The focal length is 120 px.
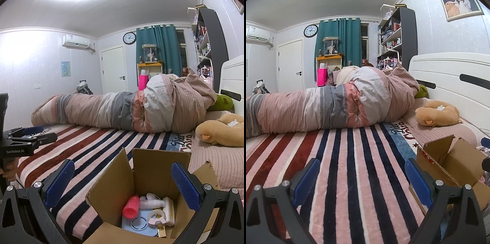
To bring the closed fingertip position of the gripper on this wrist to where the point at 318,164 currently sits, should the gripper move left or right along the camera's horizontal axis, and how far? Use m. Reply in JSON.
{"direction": "left", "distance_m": 0.044}

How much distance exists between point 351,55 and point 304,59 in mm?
1271

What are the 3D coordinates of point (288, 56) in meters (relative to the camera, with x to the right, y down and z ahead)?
(-2.175, -1.869, 2.242)

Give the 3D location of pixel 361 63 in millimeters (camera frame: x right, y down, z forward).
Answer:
(-163, -1478, 2633)

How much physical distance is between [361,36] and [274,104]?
9.717ft

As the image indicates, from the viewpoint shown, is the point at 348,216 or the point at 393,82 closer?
the point at 348,216

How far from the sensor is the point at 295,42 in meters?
2.12

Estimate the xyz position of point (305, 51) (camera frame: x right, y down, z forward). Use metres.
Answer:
(-1.623, -1.921, 2.314)

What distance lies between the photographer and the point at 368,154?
47.6 cm

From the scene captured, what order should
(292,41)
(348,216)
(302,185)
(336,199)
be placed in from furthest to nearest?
(292,41) > (336,199) > (348,216) > (302,185)

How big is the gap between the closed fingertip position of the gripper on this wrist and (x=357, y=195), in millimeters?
237

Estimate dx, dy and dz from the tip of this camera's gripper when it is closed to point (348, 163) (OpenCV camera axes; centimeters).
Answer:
(-6.7, 11.7, 29.0)

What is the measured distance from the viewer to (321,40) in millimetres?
2195

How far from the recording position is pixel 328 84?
2424 mm

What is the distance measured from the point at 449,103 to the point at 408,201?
70.7cm

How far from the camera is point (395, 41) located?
1672 mm

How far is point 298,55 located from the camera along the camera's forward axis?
2307 millimetres

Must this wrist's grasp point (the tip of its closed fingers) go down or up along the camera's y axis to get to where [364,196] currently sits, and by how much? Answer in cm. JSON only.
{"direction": "down", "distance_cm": 17.6}

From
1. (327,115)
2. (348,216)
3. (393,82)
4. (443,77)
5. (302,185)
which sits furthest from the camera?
(443,77)

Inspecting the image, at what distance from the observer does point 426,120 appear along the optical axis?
529 mm

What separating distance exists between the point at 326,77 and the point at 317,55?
67.2 centimetres

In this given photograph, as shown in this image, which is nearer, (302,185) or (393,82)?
(302,185)

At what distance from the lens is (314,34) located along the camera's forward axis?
2.16m

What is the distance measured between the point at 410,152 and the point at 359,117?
13.34 inches

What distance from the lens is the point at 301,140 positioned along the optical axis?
539 millimetres

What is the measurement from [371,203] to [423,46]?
1697mm

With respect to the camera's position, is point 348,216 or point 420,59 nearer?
point 348,216
